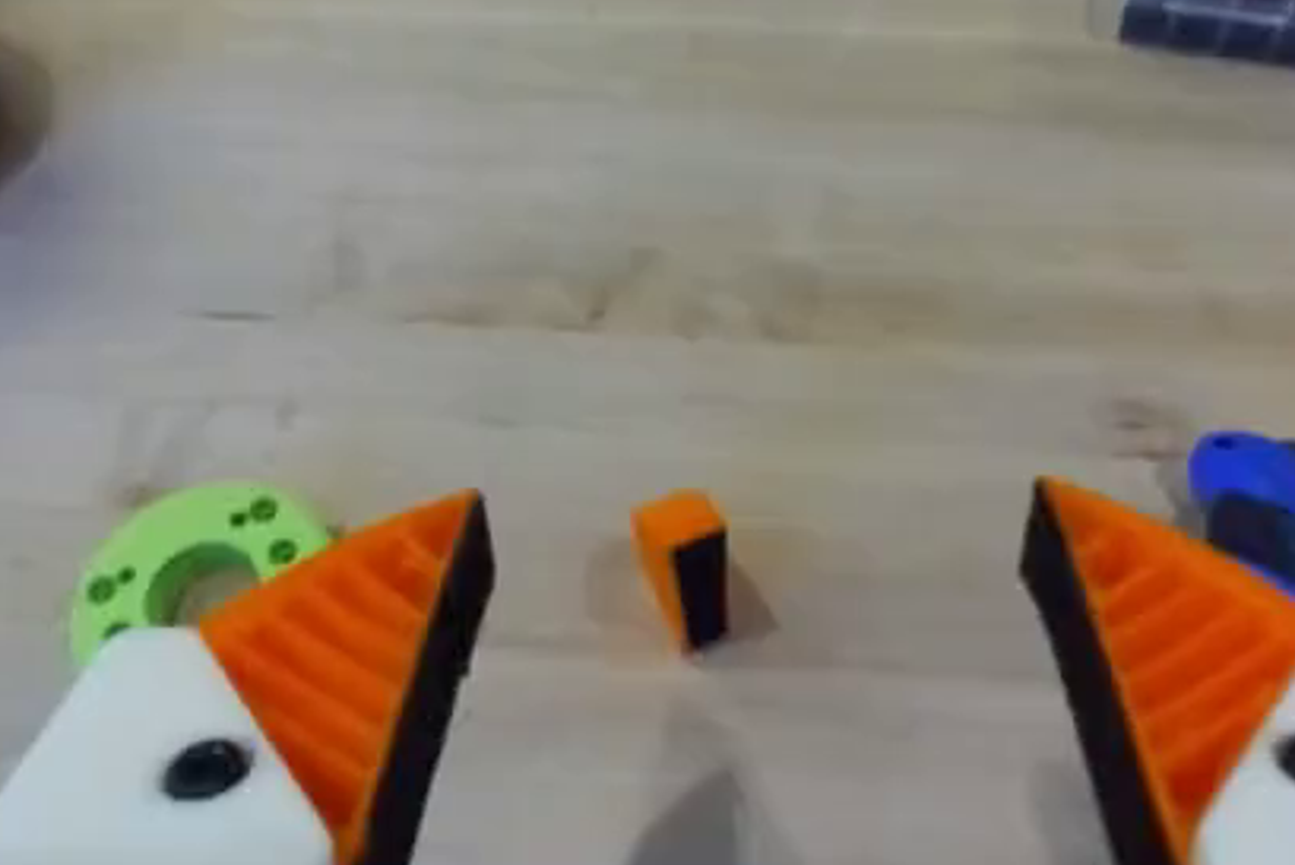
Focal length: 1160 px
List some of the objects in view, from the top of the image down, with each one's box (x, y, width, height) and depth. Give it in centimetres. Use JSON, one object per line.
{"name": "green plastic ring", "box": [70, 482, 259, 187], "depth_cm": 40.0}
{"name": "orange and black block", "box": [633, 491, 95, 162], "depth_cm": 33.3}

